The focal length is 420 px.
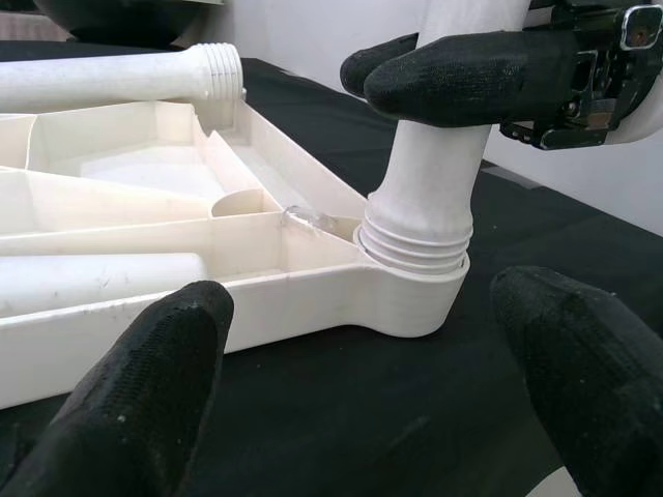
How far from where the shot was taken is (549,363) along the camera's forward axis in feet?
0.247

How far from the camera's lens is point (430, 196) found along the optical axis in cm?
17.5

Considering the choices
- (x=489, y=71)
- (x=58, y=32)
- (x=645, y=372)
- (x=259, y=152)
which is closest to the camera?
(x=645, y=372)

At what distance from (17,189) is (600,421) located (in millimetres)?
255

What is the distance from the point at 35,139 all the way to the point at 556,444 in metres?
0.344

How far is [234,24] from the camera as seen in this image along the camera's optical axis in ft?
3.055

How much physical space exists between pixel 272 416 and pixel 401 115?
11.9cm

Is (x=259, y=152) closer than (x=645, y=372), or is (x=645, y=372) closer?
(x=645, y=372)

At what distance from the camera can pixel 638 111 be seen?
15.0 cm

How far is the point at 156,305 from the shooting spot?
8.2 centimetres

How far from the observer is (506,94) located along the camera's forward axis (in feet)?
0.435

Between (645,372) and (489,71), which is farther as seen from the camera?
(489,71)

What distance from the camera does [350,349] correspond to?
19.5 centimetres

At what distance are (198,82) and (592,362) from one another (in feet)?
1.383

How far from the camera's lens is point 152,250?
0.617 feet

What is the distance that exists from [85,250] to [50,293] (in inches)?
1.02

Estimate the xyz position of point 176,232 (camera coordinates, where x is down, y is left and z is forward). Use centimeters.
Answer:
(-0.7, 7.2, 19.2)

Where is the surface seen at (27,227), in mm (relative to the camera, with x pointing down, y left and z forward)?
(-10, 156, 213)

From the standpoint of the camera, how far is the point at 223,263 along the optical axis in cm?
20.6

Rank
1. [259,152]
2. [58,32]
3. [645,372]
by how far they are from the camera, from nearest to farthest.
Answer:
[645,372]
[259,152]
[58,32]

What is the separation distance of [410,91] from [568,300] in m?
0.081

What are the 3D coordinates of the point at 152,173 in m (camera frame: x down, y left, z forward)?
(-0.059, 0.146, 0.335)
